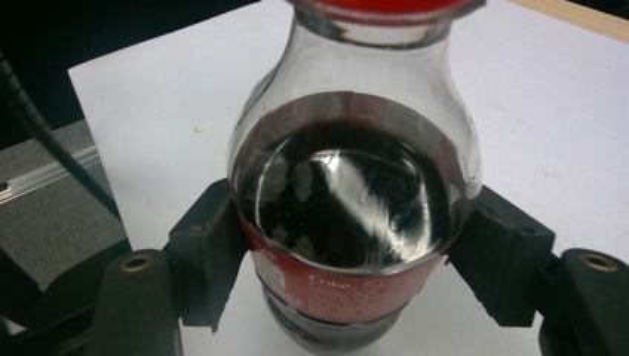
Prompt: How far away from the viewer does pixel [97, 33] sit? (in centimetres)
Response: Roughly 80.8 cm

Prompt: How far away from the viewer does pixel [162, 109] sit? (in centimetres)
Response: Roughly 31.3 cm

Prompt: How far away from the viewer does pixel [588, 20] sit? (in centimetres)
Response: Roughly 39.2 cm

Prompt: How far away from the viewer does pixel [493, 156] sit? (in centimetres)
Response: Roughly 25.1 cm

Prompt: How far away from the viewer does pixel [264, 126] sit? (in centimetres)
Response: Roughly 7.3 cm

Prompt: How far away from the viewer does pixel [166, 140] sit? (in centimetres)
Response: Roughly 28.7 cm

